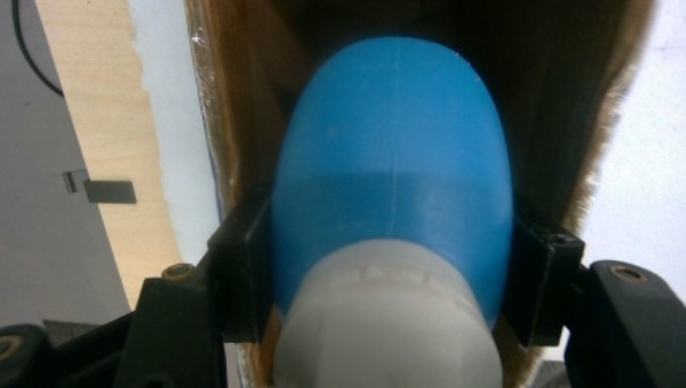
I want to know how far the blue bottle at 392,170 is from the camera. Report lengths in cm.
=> 7.3 centimeters
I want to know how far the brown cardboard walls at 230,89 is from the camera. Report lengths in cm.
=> 8.9 centimeters
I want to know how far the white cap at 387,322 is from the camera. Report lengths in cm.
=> 5.3 centimeters
